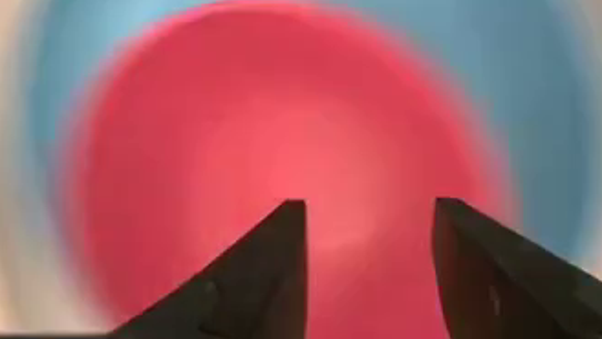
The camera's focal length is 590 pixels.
the spot at (x=121, y=180) to the spot at (x=218, y=310) depth separation: 163mm
range the spot at (x=121, y=180) to the spot at (x=24, y=204): 128mm
the spot at (x=24, y=204) z distance from camera: 329mm
camera range to the spot at (x=469, y=283): 88mm
closer to camera (the spot at (x=103, y=220) vs the spot at (x=11, y=196)): The spot at (x=103, y=220)
